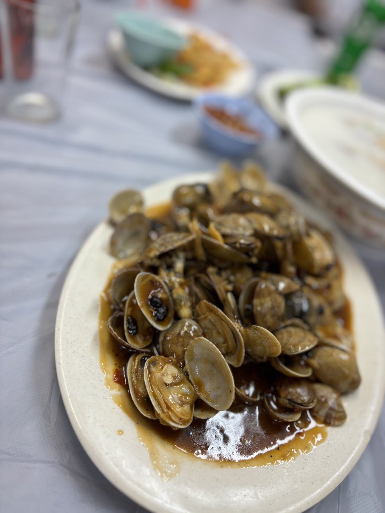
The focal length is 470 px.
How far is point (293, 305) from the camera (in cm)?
37.4
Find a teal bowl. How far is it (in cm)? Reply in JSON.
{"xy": [148, 39], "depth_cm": 57.9}
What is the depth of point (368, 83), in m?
0.867
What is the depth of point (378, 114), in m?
0.583
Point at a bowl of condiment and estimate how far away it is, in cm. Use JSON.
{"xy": [234, 124], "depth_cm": 54.9}
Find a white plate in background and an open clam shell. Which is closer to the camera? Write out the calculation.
White plate in background: pixel (177, 87), depth: about 60.8 cm
Open clam shell: pixel (210, 373), depth: about 31.5 cm
Compare the depths: 31.5 < 60.8
Closer: open clam shell
